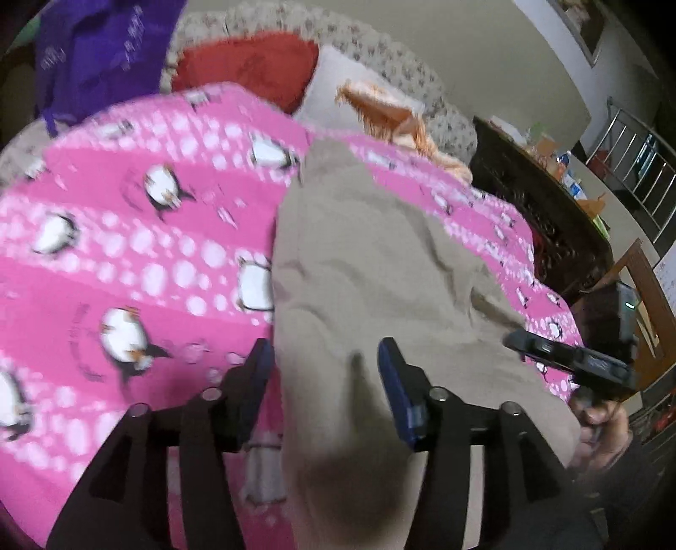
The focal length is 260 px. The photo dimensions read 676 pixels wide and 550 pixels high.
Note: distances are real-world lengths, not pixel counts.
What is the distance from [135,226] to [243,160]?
0.115 m

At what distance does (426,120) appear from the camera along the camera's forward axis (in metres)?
0.816

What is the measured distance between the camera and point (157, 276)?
0.511 ft

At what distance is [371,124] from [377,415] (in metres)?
0.719

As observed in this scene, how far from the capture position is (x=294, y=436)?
111 mm

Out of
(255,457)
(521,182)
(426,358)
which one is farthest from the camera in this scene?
(521,182)

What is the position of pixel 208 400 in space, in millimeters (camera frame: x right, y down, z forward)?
(-37, 39, 70)

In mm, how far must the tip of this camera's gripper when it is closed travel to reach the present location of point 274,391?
52

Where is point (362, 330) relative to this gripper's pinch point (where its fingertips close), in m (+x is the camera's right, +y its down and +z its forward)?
(0.022, -0.003, 0.021)

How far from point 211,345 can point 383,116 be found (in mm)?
697

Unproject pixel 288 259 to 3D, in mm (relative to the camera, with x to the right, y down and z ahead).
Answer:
(-24, -11, 170)

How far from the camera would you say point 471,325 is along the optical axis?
0.633ft

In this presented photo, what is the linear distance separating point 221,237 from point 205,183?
0.186ft

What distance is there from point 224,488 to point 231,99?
342 millimetres

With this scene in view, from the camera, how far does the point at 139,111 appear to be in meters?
0.205

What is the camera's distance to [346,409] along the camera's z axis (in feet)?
0.383

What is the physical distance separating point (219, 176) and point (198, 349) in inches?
6.02

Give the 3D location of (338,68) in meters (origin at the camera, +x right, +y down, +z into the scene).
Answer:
(0.036, -0.603, 0.577)

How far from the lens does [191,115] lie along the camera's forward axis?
211 millimetres

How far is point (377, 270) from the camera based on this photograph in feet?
0.570

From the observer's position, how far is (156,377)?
0.404ft

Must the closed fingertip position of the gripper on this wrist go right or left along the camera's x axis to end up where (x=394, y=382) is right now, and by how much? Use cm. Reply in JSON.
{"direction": "right", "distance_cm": 2.6}

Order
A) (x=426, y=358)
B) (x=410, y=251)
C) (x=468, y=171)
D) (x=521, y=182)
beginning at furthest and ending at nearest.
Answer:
(x=521, y=182) → (x=468, y=171) → (x=410, y=251) → (x=426, y=358)

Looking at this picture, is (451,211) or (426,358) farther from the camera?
(451,211)

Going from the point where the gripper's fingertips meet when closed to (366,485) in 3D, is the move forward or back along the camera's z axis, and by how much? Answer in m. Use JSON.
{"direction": "back", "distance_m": 0.039}

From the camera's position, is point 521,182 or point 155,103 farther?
point 521,182
